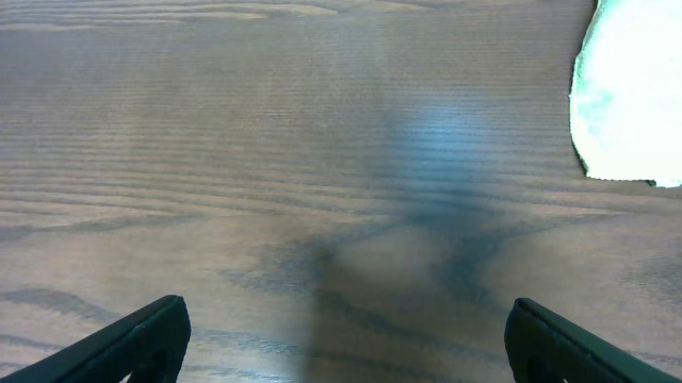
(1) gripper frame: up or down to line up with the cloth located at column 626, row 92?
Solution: You'd move up.
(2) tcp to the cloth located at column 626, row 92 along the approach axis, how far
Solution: Close to 152 mm.
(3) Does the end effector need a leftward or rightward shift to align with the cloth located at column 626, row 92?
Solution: Right!
